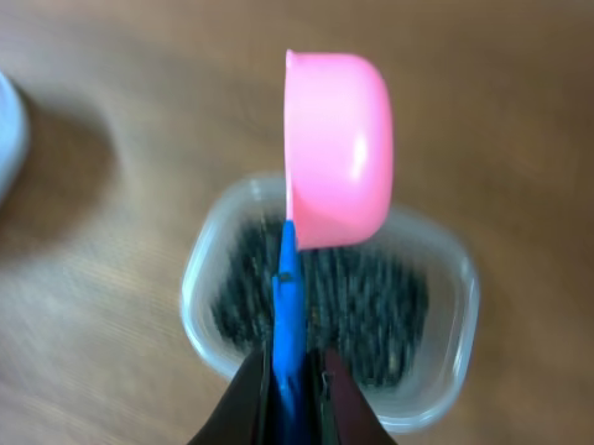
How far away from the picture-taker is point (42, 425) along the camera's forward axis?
0.260 metres

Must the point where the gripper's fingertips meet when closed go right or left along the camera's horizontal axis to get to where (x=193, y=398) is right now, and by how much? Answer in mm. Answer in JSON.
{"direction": "left", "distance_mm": 69}

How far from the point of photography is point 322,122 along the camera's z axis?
0.437 feet

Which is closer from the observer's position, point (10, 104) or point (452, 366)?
point (452, 366)

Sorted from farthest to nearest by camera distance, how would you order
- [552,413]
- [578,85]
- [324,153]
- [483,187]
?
[578,85]
[483,187]
[552,413]
[324,153]

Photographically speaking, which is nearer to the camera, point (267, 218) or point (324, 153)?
point (324, 153)

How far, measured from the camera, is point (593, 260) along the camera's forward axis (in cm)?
31.1

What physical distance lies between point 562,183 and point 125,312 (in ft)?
1.169

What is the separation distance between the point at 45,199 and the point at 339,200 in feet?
0.869

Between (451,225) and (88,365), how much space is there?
0.926 ft

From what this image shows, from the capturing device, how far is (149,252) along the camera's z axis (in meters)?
0.295

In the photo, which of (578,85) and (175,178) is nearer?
(175,178)

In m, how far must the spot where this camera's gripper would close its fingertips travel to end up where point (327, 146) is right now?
0.072

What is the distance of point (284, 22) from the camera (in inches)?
14.20

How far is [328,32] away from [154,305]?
27.5cm

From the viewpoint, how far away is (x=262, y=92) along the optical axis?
33.9 cm

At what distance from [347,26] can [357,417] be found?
14.46 inches

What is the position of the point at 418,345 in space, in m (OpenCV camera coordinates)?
(0.078, 0.079, 0.257)

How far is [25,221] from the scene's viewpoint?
29.7 cm

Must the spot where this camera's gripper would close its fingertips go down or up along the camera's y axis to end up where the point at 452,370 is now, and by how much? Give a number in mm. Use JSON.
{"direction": "down", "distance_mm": 45}

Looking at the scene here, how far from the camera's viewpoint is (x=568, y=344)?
0.955ft

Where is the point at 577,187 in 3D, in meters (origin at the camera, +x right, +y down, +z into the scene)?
(0.231, -0.029, 0.329)

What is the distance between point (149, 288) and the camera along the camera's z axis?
0.288 metres

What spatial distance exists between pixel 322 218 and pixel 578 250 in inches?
10.82

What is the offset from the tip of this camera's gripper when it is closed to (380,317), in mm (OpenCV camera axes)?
(54, 27, 165)

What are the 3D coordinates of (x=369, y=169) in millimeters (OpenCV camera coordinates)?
(24, -18, 135)

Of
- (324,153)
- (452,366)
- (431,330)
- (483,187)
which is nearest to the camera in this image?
(324,153)
